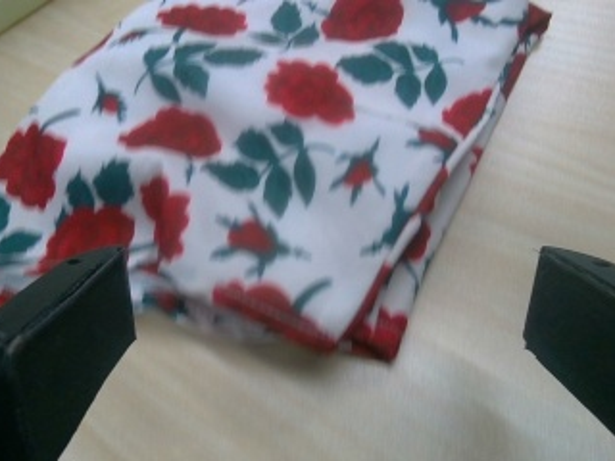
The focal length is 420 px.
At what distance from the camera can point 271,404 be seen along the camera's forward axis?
12.5 centimetres

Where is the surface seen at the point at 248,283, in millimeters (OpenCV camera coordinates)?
(-18, 16, 124)

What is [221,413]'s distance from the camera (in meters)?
0.125

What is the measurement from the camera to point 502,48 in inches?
6.42

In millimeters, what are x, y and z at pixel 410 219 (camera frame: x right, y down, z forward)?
(31, -3, 127)

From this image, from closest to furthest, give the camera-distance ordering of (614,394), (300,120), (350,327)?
(614,394) → (350,327) → (300,120)

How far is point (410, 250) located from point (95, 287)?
9.8 centimetres

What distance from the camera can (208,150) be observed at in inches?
5.75

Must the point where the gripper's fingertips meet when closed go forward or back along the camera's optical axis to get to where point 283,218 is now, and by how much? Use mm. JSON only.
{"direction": "forward", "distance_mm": 21}

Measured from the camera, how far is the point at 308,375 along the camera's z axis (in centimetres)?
12.8

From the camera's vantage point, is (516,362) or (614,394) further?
(516,362)

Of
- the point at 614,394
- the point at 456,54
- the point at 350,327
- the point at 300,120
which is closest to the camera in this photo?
the point at 614,394

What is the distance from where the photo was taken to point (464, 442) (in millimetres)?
115

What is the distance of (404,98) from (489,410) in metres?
0.109

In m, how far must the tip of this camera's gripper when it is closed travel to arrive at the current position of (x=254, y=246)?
0.026

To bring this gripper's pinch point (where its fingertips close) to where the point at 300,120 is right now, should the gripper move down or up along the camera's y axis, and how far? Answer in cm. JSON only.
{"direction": "up", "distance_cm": 4.5}

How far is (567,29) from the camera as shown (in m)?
0.204

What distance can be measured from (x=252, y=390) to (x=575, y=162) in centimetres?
14.4

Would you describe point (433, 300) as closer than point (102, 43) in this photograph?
Yes

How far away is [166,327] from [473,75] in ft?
0.477

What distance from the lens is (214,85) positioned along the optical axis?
0.498 ft

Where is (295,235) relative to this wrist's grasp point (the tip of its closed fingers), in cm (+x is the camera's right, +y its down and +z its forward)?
(-0.7, -0.5, 1.8)

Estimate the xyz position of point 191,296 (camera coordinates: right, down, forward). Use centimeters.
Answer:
(-3.7, 2.1, 13.0)

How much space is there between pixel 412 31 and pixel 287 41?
0.052 m

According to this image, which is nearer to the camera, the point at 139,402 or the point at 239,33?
the point at 139,402

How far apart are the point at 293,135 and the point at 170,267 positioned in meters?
0.060

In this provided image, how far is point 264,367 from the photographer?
13.1cm
